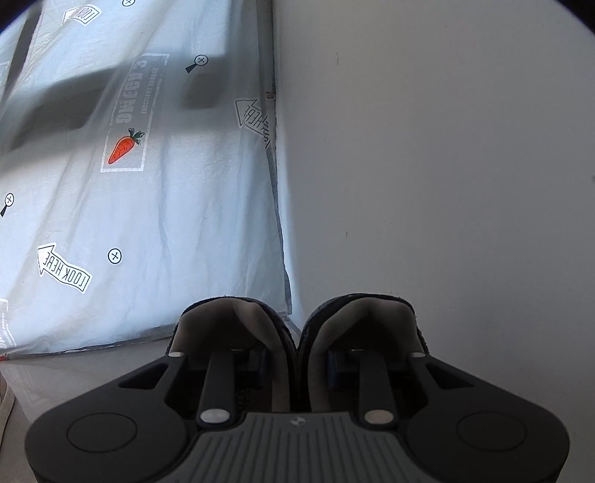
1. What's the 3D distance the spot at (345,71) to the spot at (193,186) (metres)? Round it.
Looks like 0.32 m.
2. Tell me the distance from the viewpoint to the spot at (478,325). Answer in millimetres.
Close to 169 mm.
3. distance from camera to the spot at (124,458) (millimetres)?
I'd estimate 36 mm.
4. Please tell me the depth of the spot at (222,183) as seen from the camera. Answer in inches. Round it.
I'd estimate 19 in.
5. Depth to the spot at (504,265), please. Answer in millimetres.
Looks like 143 mm.
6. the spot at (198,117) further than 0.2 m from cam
Yes
